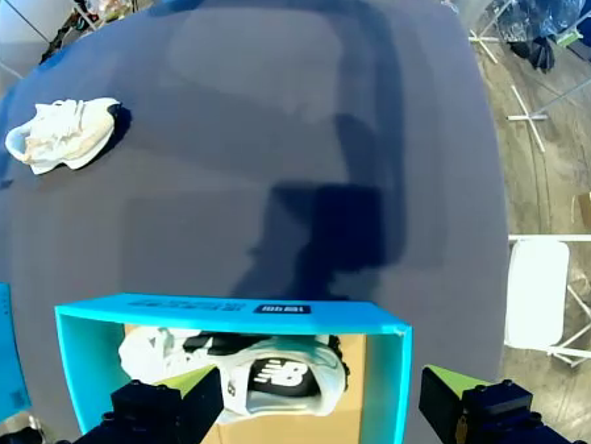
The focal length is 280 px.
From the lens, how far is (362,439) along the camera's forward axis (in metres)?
0.294

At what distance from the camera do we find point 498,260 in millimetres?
344

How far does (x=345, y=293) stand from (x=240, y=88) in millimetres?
341

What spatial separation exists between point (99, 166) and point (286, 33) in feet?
1.277

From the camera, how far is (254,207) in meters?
0.365

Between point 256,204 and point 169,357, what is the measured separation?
21.8 cm

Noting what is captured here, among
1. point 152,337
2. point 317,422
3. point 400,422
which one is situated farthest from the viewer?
point 317,422

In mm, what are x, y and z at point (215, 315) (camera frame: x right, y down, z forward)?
(-75, 83, 237)

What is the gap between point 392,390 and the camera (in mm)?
211

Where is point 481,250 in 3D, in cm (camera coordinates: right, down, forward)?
(27.5, 3.4, 34.7)

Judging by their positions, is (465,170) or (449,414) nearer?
(449,414)

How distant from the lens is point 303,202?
364mm

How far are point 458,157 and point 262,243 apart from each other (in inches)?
12.56

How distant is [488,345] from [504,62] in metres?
1.974

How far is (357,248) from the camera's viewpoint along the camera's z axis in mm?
353

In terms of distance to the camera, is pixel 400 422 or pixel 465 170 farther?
pixel 465 170

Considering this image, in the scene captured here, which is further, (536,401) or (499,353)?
(536,401)

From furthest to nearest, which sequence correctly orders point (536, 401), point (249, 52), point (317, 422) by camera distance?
1. point (536, 401)
2. point (249, 52)
3. point (317, 422)

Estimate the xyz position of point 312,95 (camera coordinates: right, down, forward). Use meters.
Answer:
(0.022, -0.192, 0.389)

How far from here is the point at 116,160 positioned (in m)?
0.388

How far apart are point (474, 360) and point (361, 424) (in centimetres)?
20.1

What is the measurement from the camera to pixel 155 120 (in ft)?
1.296

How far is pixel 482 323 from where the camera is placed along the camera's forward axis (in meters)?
0.329
